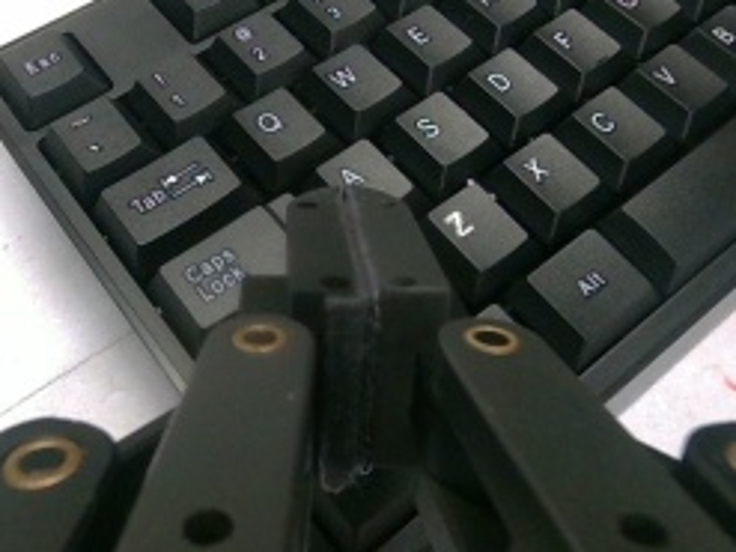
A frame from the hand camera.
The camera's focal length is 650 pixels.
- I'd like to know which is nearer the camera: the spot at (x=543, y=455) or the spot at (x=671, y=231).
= spot at (x=543, y=455)
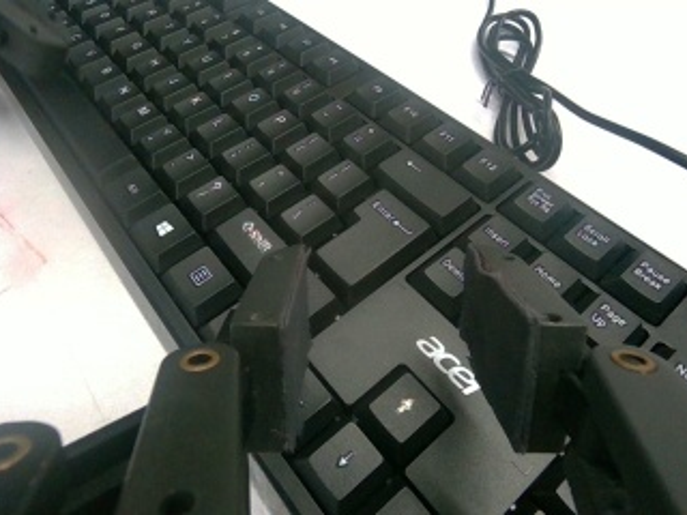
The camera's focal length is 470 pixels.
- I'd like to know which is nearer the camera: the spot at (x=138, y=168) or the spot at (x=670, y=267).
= spot at (x=670, y=267)
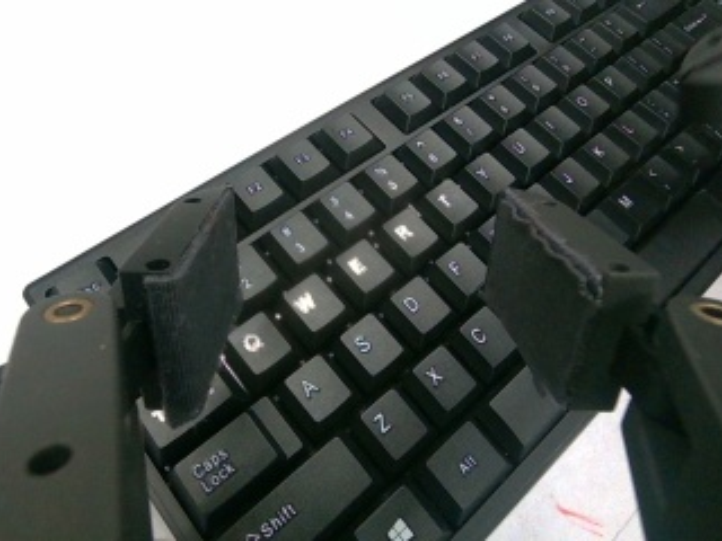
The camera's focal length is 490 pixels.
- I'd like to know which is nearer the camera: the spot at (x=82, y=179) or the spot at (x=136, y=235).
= spot at (x=136, y=235)
